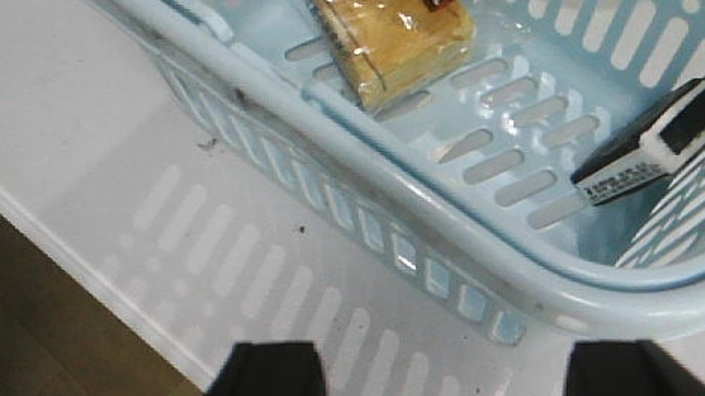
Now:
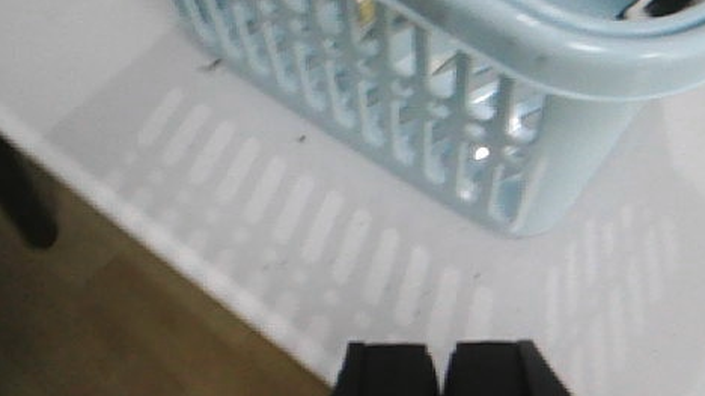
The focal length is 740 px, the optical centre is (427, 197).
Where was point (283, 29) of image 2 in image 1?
[280, 149]
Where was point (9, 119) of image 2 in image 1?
[6, 195]
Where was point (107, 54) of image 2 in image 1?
[106, 124]
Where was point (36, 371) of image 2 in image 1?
[51, 342]
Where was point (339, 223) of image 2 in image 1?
[335, 322]
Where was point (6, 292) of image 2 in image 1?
[22, 263]
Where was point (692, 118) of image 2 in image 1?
hidden
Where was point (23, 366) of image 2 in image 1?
[38, 337]
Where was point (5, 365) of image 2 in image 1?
[20, 335]
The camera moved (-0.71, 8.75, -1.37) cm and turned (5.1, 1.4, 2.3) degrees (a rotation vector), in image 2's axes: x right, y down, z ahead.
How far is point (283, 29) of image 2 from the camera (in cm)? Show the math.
Match in image 1: (280, 149)
Lens distortion: small
Corrected for the turn = (280, 149) rotated by (-5.1, -1.4, -2.3) degrees = (261, 221)
Disparity in y = 221 − 29 = 192 px
Pixels from centre = 221 − 197 = 24 px
Depth = (focal length × move down − pixels from centre × move ahead) ÷ disparity = (740 × 8.75 − 24 × (-1.37)) ÷ 192 = (6475 − (-32.88)) ÷ 192 = 6507.88 ÷ 192 = 33.9 cm
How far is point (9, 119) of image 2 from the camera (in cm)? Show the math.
Match in image 1: (6, 195)
Lens distortion: small
Corrected for the turn = (6, 195) rotated by (-5.1, -1.4, -2.3) degrees = (-19, 279)
Disparity in y = 279 − 119 = 160 px
Pixels from centre = 279 − 197 = 82 px
Depth = (focal length × move down − pixels from centre × move ahead) ÷ disparity = (740 × 8.75 − 82 × (-1.37)) ÷ 160 = (6475 − (-112.34)) ÷ 160 = 6587.34 ÷ 160 = 41.2 cm
